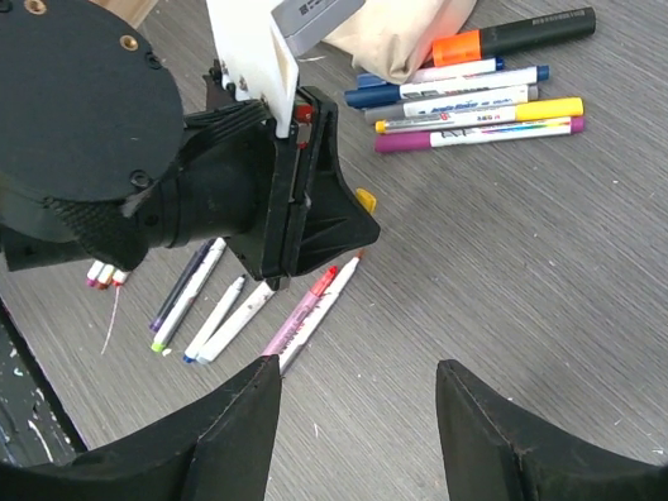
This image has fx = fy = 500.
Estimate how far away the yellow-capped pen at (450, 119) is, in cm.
33.8
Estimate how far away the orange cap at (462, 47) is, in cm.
33.3
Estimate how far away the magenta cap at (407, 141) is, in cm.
37.0
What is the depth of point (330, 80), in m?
0.397
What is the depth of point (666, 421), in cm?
28.4
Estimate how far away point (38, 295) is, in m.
0.479
